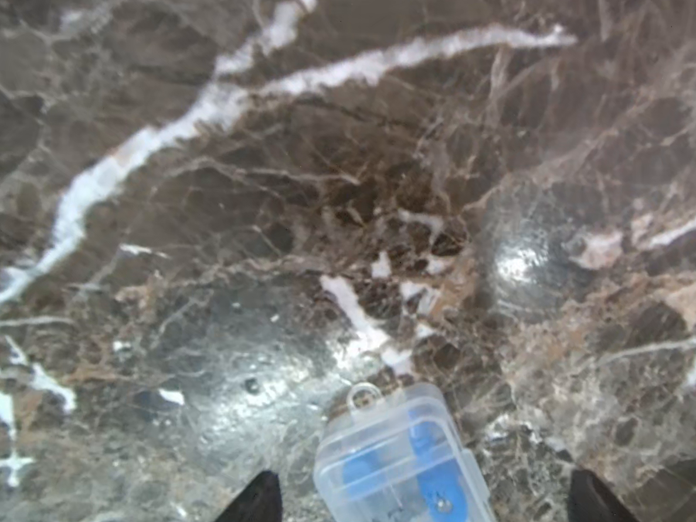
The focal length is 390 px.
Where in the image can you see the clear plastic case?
(413, 493)

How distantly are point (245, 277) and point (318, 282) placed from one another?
20 mm

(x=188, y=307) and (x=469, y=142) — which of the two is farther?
(x=188, y=307)

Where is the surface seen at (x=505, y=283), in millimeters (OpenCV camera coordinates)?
(48, 6, 113)

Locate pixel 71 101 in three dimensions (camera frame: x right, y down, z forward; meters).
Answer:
(-0.068, -0.038, 0.111)

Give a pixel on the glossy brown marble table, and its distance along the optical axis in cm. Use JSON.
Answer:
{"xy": [474, 128], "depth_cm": 10.1}

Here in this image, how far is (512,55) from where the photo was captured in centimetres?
9.5

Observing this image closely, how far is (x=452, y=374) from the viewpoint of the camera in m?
0.124

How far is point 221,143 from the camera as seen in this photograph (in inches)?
4.35

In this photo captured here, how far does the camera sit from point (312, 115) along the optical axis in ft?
0.346

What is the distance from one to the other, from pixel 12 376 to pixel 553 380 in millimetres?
164

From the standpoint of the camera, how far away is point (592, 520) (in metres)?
0.074

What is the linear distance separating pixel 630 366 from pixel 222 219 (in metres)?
0.133

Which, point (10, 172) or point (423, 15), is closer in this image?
point (423, 15)

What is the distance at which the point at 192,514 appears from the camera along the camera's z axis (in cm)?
14.8

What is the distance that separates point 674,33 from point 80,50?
0.498 feet

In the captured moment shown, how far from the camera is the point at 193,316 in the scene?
0.414 ft

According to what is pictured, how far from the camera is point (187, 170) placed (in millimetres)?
114
